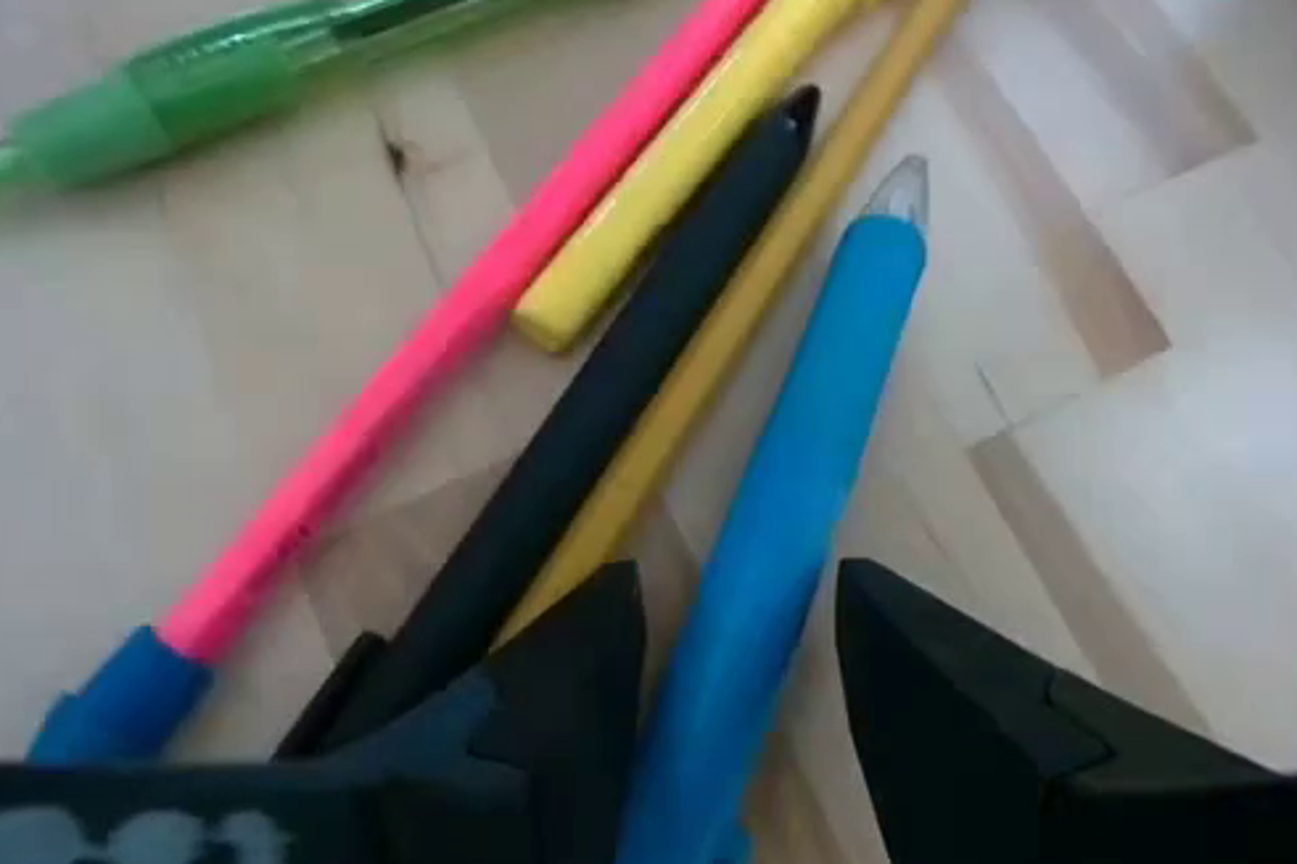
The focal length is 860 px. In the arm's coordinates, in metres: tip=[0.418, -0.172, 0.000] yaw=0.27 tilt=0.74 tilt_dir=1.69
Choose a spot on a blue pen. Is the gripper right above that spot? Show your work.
Blue pen: pixel (804, 474)
Spot straight below the gripper: (742, 604)
Offset right in the picture ≈ 0.006 m
Offset up in the picture ≈ 0.015 m
Picture right, in the arm's axes = (cos(yaw), sin(yaw)) = (cos(0.27), sin(0.27)) = (0.964, 0.267)
Picture up, in the arm's axes = (-sin(yaw), cos(yaw)) = (-0.267, 0.964)
Move = offset right · picture right + offset up · picture up = 0.006 · (0.964, 0.267) + 0.015 · (-0.267, 0.964) = (0.002, 0.016) m
Target = tip + move = (0.418, -0.172) + (0.002, 0.016) = (0.420, -0.156) m
Length of the move = √(0.002² + 0.016²) = 0.016 m
Lined up (within 0.02 m)? 0.016 < 0.02, so yes
